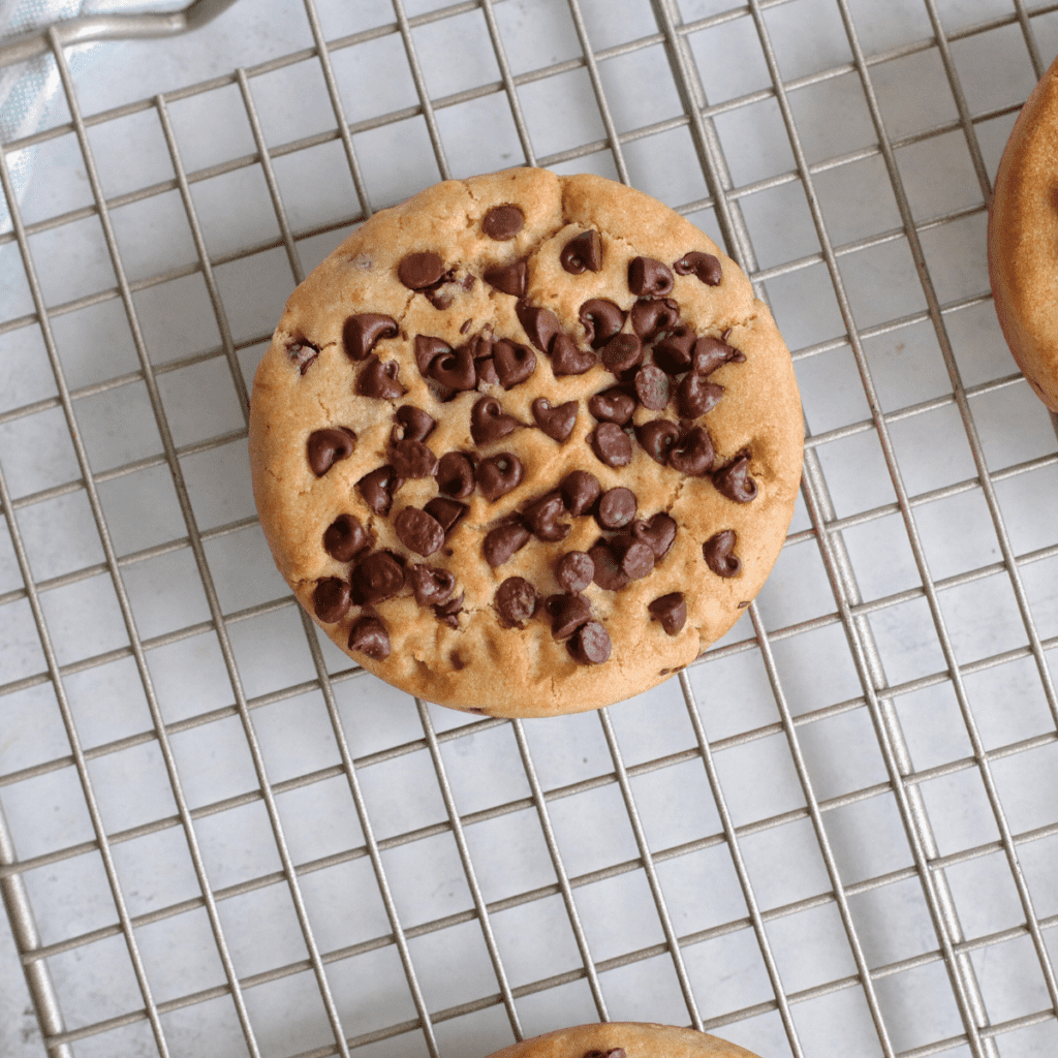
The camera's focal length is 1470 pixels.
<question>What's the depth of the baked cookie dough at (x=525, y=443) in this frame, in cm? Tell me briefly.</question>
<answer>The camera sees the baked cookie dough at (x=525, y=443) at a depth of 24.2 cm.</answer>
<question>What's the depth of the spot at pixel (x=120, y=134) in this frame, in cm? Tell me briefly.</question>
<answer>The camera sees the spot at pixel (x=120, y=134) at a depth of 28.2 cm.</answer>
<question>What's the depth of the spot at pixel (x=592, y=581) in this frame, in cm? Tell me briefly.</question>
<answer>The camera sees the spot at pixel (x=592, y=581) at a depth of 24.3 cm.</answer>
